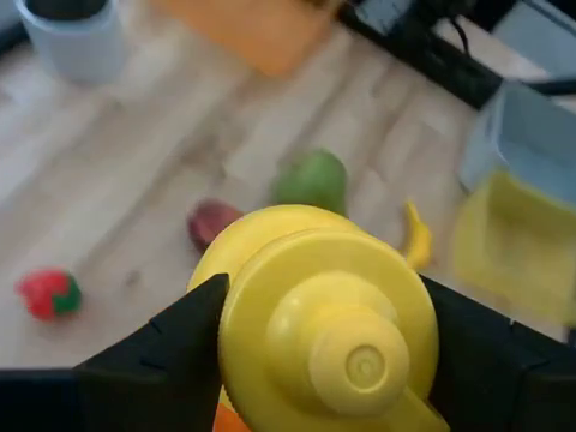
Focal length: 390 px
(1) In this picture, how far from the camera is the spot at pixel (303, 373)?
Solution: 2.8 inches
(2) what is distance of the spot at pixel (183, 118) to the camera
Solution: 18.1 inches
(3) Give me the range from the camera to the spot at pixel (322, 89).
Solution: 20.9 inches
